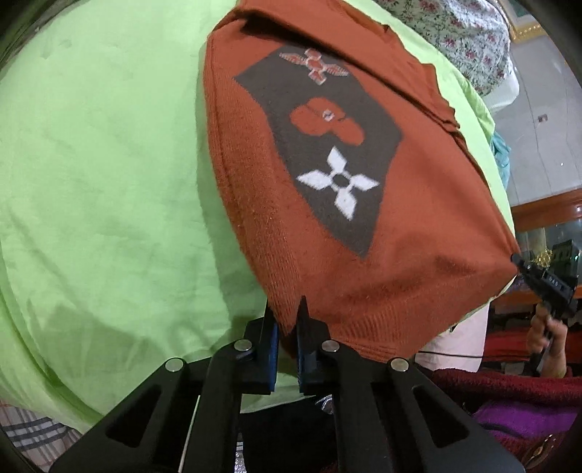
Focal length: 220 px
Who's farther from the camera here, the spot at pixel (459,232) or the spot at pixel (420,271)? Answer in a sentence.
Looking at the spot at pixel (459,232) and the spot at pixel (420,271), the one further back is the spot at pixel (459,232).
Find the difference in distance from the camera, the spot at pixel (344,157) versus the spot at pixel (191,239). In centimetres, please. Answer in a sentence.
Along the depth axis, the spot at pixel (344,157) lies beyond the spot at pixel (191,239) by 4.8 cm.
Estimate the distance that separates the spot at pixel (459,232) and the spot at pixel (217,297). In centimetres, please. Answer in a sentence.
The straight-line distance between the spot at pixel (459,232) and the spot at pixel (217,297) is 28.6 cm.
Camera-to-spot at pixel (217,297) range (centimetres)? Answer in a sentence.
In camera coordinates, the spot at pixel (217,297) has a depth of 13.1 cm.
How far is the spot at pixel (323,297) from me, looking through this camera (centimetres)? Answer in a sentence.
The picture puts the spot at pixel (323,297) at a depth of 14.2 cm.
